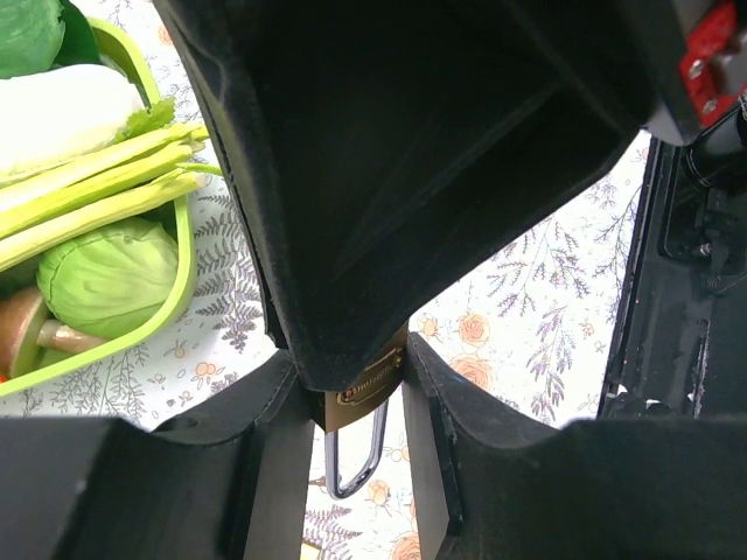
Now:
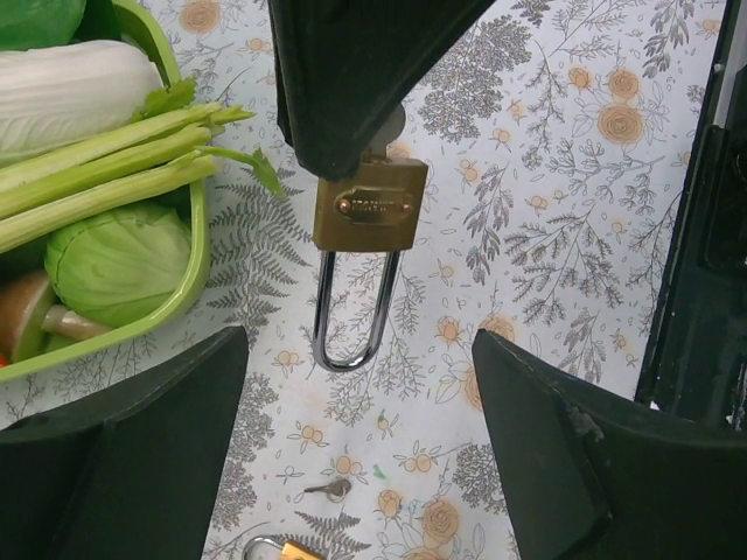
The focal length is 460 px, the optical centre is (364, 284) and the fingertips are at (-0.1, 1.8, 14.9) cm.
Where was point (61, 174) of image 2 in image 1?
[50, 196]
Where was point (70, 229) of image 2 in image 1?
[61, 248]
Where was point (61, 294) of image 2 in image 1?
[55, 310]
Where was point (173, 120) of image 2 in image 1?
[155, 140]
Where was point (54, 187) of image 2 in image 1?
[44, 209]
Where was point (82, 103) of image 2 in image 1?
[66, 127]
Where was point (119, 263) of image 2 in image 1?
[110, 278]
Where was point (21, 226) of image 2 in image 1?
[14, 248]
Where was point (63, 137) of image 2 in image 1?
[49, 160]
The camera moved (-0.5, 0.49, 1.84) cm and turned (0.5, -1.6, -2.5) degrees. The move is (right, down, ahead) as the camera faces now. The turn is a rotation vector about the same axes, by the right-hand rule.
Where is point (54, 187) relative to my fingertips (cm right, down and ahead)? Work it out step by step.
Match in image 1: (44, 209)
Lens distortion: small
With the camera's turn undone = (44, 209) rotated by (-0.5, 1.6, 2.5) degrees = (67, 201)
Parallax in y = 201 - 187 = 14 px
Pixels from centre = 201 - 284 = -83 px
Depth = (focal length · move down - pixels from centre · move ahead) / parallax = (460 · 0.49 - (-83) · 1.84) / 14 = (225.4 - (-152.72)) / 14 = 378.12 / 14 = 27.0 cm
Right of the camera ≈ -18.5 cm
Down from the camera ≈ -5.8 cm
From the fingertips = (right, down, depth) - fingertips = (-18.5, -5.8, 27.0) - (-0.1, 1.8, 14.9) = (-18.4, -7.6, 12.1) cm
Between the fingers? no
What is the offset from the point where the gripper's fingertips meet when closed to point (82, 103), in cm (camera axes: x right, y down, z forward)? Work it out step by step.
Match in image 1: (66, 127)
Lens distortion: small
With the camera's turn undone = (66, 127) rotated by (-0.5, 1.6, 2.5) degrees = (92, 122)
Parallax in y = 122 - 103 = 19 px
Pixels from centre = 122 - 284 = -162 px
Depth = (focal length · move down - pixels from centre · move ahead) / parallax = (460 · 0.49 - (-162) · 1.84) / 19 = (225.4 - (-298.08)) / 19 = 523.48 / 19 = 27.6 cm
Right of the camera ≈ -17.2 cm
Down from the camera ≈ -11.0 cm
From the fingertips = (right, down, depth) - fingertips = (-17.2, -11.0, 27.6) - (-0.1, 1.8, 14.9) = (-17.1, -12.8, 12.7) cm
Between the fingers? no
